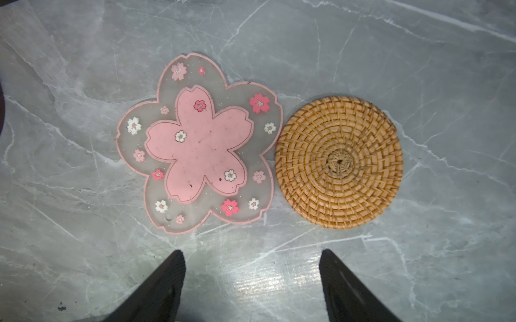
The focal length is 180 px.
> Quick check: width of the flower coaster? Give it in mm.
About 139 mm, judging by the image.
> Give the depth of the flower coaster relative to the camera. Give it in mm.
The depth is 167 mm.
